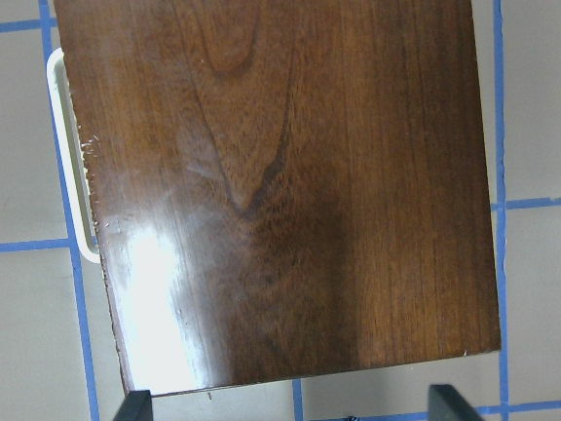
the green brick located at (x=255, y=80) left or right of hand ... Not in this picture
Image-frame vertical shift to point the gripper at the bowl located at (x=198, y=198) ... Bowl not found
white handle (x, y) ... (x=69, y=166)
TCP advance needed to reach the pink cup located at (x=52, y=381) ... Not in the image
